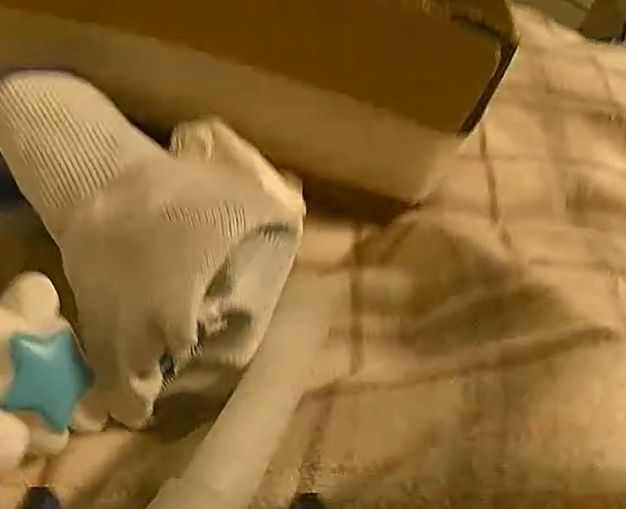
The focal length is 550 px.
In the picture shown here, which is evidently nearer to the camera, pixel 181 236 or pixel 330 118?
pixel 181 236

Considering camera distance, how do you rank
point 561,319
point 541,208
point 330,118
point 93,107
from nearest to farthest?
point 561,319, point 93,107, point 330,118, point 541,208

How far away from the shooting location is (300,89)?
0.199 m

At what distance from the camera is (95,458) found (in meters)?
0.140

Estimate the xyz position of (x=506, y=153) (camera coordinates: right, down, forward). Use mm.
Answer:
(109, -58, 288)

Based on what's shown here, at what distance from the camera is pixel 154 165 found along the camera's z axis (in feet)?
0.494

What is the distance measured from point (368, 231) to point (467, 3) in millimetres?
130

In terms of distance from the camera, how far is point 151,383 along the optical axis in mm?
137

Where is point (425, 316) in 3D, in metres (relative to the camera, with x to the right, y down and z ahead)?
(0.040, 0.020, 0.187)

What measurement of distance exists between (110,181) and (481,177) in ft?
0.638

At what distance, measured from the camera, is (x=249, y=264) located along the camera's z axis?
13.5 cm

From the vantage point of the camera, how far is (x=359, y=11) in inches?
6.76

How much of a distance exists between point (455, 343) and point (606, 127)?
21.2cm

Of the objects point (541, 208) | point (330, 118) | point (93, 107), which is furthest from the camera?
point (541, 208)

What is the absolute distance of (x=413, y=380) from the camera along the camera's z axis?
14.7cm

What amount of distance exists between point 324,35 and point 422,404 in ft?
0.405

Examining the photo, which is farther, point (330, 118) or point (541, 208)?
point (541, 208)

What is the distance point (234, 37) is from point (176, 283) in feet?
0.341

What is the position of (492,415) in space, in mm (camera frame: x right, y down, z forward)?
(43, 35, 119)

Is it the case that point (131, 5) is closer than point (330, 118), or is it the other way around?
point (131, 5)

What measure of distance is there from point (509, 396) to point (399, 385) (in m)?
0.033

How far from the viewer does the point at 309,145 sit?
0.718ft

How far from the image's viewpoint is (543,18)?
46.8 cm
